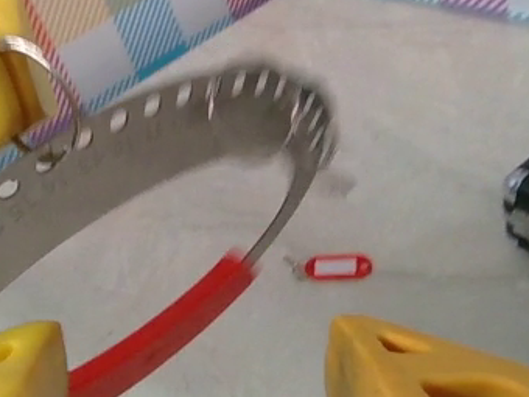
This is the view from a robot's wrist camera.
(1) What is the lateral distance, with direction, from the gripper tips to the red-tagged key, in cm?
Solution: Right 10.0 cm
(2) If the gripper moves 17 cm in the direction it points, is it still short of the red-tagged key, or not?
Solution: Yes
